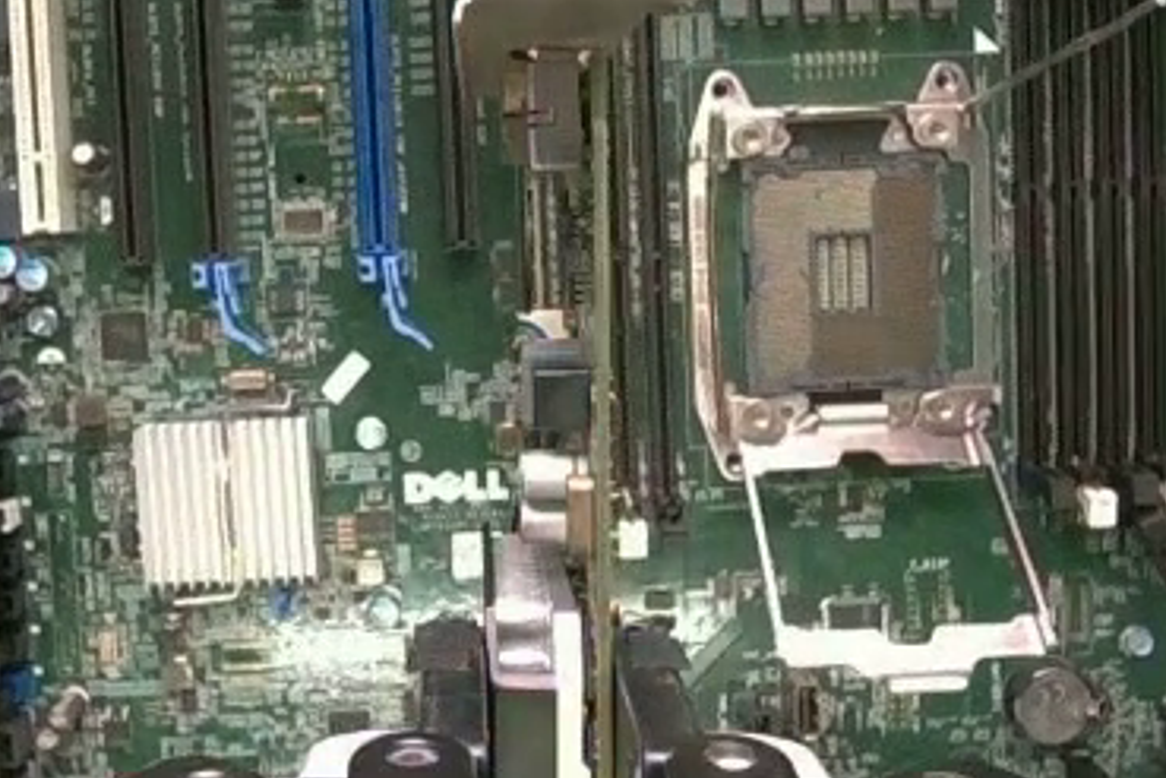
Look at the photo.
Nudging the CPU socket so it sits further from the image's vertical centre line means moving it which way, right or left?

right

If the CPU socket were pushed sideways toward the image's nearest edge, would it go left or right?

right

If a marble started at the heatsink and rolled straight toward the left edge of the photo, would it cross the photo's centre line?

no

Because of the heatsink, which side of the frame is the risky lane, right or left?

left

